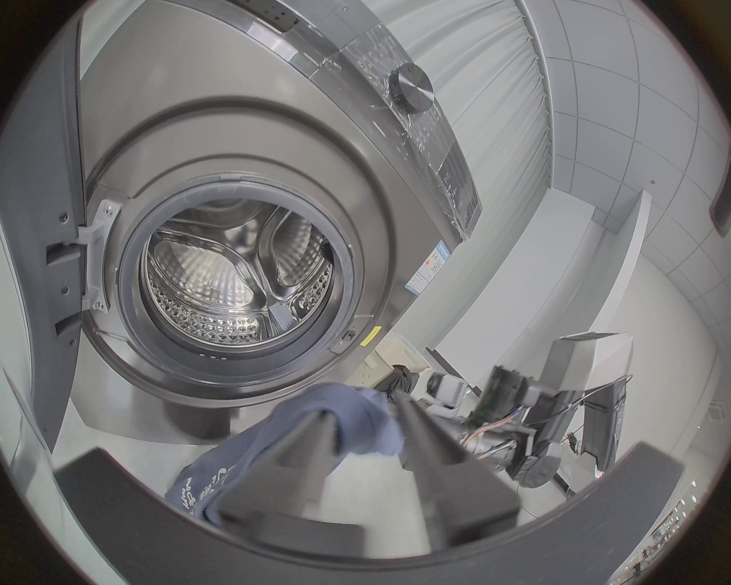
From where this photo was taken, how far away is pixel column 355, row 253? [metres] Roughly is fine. around 0.27 m
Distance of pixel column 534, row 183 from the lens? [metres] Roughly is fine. around 1.57 m
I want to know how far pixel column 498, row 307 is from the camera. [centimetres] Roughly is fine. around 206 cm
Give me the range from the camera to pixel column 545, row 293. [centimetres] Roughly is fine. around 180 cm
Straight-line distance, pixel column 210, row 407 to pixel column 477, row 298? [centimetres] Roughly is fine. around 256 cm
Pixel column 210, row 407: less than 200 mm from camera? nope
